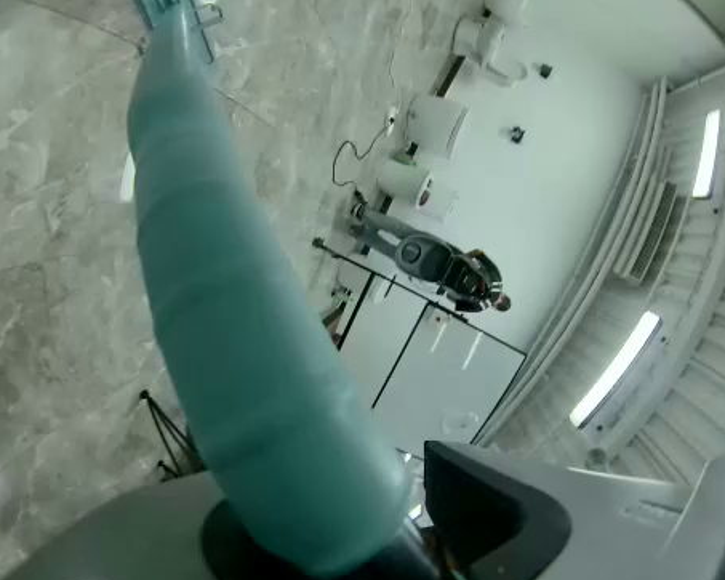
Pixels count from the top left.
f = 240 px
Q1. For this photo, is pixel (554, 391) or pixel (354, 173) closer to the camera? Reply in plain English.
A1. Of pixel (554, 391) and pixel (354, 173), the lower depth value goes to pixel (354, 173).

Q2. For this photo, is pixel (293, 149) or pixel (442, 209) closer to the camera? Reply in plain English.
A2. Of pixel (293, 149) and pixel (442, 209), the lower depth value goes to pixel (293, 149).

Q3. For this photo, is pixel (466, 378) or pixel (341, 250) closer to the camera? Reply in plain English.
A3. Of pixel (466, 378) and pixel (341, 250), the lower depth value goes to pixel (466, 378).

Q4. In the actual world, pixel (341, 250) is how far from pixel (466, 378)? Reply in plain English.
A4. As the crow flies, pixel (341, 250) to pixel (466, 378) is 1.53 m.

